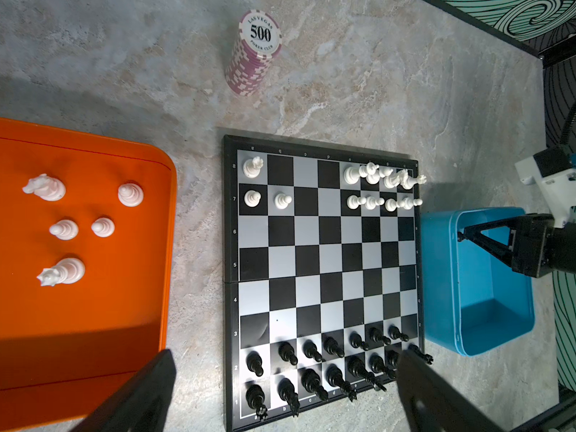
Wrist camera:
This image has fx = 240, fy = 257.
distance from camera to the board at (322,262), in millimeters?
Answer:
287
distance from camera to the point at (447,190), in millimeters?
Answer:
409
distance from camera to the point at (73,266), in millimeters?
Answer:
197
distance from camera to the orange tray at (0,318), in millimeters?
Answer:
184
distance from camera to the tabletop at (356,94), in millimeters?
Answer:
343
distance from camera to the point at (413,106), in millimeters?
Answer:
387
